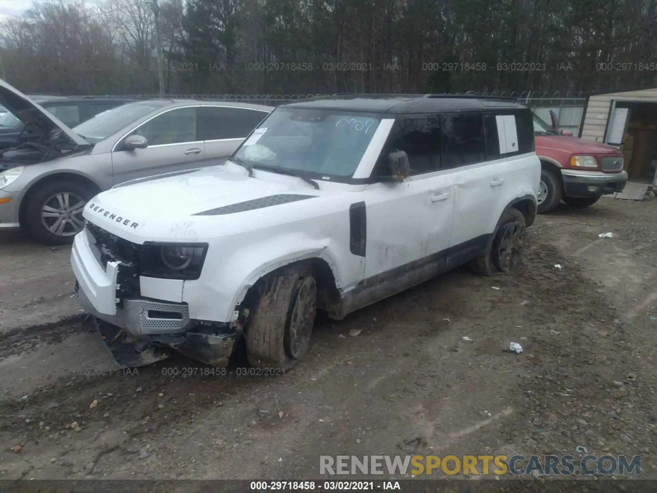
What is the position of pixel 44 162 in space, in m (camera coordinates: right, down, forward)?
(-3.40, -1.00, 6.19)

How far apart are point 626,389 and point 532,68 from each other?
82.8 feet

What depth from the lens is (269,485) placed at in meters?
2.72

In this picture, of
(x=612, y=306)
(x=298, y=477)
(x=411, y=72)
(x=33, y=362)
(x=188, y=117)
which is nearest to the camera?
(x=298, y=477)

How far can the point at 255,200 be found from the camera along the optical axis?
3.59 meters

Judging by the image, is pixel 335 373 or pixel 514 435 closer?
pixel 514 435

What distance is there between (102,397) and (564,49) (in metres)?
26.6

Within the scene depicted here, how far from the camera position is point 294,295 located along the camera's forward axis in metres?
3.62

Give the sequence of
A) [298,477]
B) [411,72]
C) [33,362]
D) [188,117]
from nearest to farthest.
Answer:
[298,477] → [33,362] → [188,117] → [411,72]

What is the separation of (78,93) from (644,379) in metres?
31.6

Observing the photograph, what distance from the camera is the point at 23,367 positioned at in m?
3.71

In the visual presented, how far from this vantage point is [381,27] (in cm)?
2984

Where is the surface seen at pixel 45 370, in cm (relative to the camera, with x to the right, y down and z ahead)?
(-201, 88, 367)

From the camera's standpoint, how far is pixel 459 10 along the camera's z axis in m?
26.5

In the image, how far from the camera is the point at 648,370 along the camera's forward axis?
4.10 meters

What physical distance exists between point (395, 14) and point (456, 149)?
90.1 feet

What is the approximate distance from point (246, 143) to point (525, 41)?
25116 millimetres

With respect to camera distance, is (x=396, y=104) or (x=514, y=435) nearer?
(x=514, y=435)

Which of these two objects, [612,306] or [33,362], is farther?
[612,306]

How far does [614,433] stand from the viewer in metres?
3.29

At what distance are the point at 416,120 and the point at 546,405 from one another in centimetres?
249

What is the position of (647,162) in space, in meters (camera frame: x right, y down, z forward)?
(8.72, -2.30, 14.13)

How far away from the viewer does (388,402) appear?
3496mm
